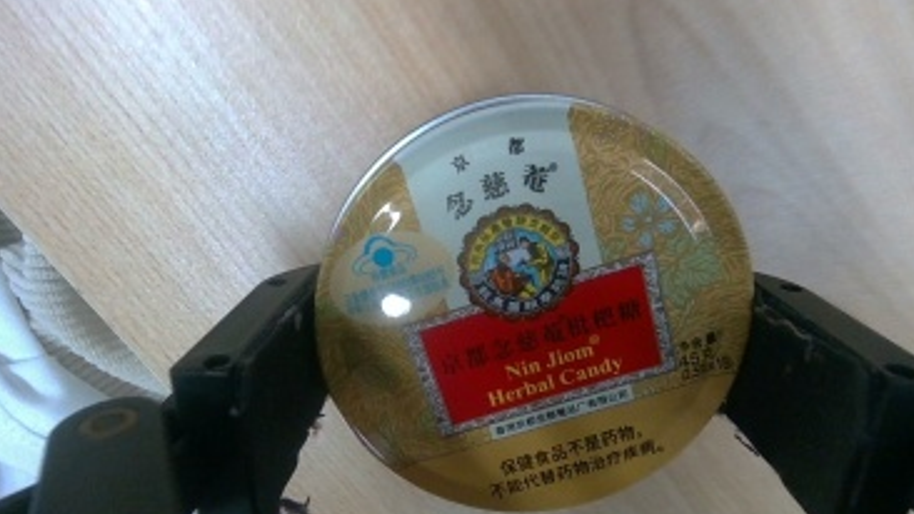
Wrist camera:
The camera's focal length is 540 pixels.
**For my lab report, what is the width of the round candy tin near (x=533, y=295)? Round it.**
~7 centimeters

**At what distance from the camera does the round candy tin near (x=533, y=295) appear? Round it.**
~8 centimeters

